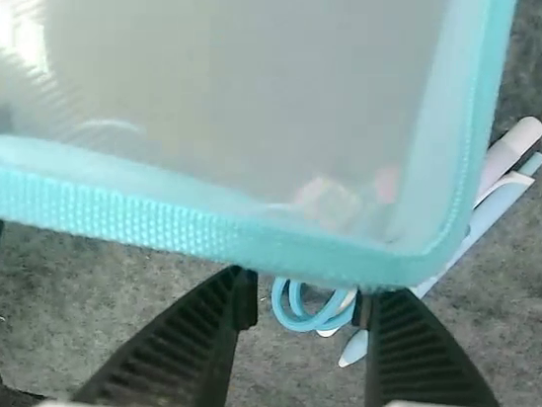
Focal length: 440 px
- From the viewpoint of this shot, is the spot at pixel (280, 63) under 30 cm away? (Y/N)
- Y
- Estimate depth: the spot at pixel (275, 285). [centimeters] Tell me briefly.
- The camera is 22.6 cm from the spot at pixel (275, 285).
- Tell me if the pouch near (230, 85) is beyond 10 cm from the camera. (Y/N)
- Y
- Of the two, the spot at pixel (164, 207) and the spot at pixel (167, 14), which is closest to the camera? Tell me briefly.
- That would be the spot at pixel (164, 207).
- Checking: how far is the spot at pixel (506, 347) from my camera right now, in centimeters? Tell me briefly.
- The spot at pixel (506, 347) sits about 23.6 cm away.
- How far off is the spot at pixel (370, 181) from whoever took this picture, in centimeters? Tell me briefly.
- Looks like 19.5 cm.
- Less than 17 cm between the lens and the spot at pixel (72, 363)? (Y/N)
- N
